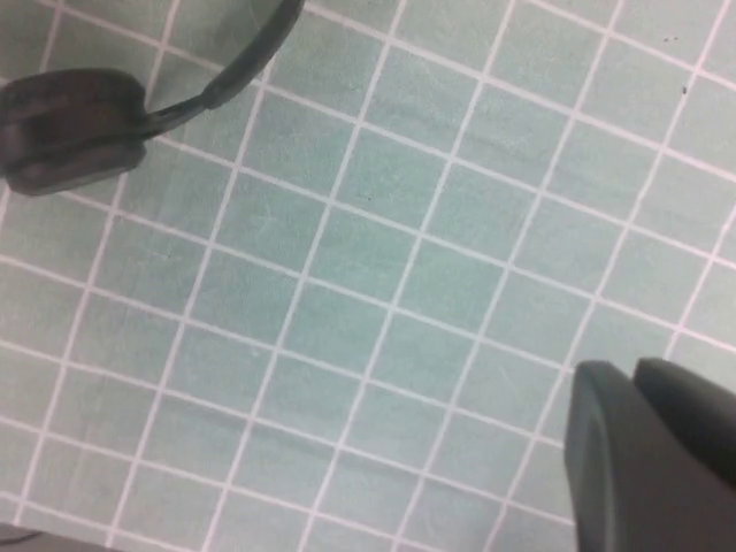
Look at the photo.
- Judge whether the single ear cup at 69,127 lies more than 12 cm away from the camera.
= Yes
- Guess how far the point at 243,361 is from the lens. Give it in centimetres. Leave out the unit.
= 33.3
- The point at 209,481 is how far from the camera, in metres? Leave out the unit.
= 0.342
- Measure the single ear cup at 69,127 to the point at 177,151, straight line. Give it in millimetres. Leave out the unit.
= 57
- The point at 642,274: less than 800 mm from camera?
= Yes
